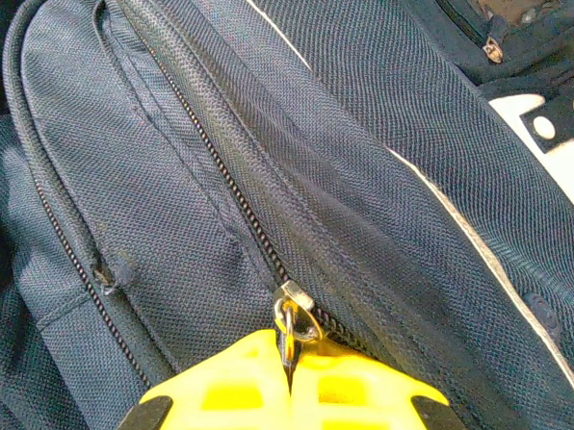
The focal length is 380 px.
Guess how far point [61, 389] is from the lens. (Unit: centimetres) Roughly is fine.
approximately 10 cm
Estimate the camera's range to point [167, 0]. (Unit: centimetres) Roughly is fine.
approximately 11 cm
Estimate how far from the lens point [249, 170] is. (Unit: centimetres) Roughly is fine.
approximately 9 cm
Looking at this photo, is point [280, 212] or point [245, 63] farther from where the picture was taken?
point [245, 63]
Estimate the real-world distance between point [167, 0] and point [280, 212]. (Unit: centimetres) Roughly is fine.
approximately 7 cm
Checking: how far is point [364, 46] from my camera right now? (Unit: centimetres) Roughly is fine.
approximately 13 cm
